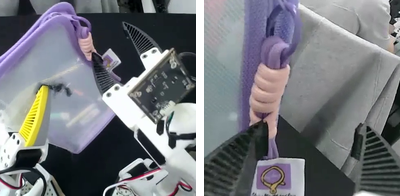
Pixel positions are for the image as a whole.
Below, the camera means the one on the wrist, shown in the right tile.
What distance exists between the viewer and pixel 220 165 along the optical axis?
0.100 meters

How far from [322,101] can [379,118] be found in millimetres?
171

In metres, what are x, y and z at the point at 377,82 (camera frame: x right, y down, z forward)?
(0.201, -0.043, 0.668)

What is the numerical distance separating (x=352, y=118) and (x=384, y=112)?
92mm

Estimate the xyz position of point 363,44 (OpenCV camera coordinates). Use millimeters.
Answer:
(158, -137, 635)

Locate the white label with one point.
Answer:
(276,183)

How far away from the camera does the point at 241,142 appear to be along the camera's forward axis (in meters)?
0.111

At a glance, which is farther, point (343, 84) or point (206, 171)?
point (343, 84)

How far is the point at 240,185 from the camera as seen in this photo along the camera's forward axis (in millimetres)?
95

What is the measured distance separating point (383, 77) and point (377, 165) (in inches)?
23.65

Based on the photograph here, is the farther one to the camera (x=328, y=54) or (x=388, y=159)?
(x=328, y=54)

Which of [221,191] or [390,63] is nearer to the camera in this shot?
[221,191]

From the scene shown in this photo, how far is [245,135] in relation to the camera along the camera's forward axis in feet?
0.378

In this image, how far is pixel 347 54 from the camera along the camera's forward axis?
0.657 m

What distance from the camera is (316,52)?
2.224 feet

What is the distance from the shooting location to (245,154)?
0.107 m

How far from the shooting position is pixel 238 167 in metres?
0.101

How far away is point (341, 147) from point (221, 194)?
2.343 ft
